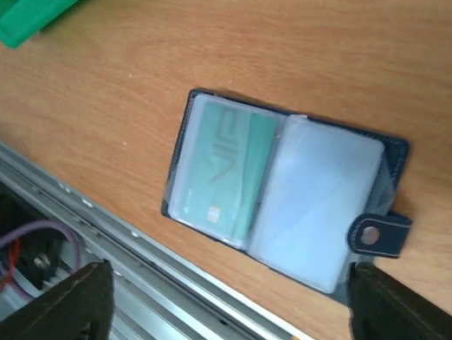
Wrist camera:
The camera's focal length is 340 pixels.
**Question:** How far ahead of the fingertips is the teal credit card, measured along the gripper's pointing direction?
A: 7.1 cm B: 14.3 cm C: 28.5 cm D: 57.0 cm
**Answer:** B: 14.3 cm

